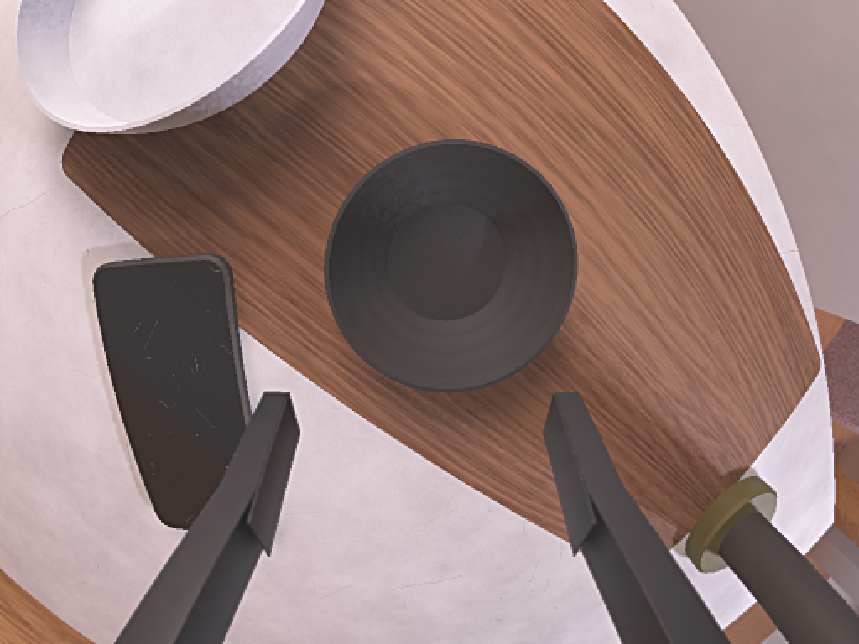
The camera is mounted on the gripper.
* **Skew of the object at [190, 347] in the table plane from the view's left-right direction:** 90 degrees
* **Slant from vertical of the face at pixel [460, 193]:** 52 degrees
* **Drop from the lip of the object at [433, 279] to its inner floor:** 2.2 cm
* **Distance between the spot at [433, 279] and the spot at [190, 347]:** 11.0 cm
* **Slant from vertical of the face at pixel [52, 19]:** 10 degrees
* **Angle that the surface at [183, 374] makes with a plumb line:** 90 degrees
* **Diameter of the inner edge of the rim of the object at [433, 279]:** 9.3 cm
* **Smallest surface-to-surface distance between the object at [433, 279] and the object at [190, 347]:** 4.6 cm
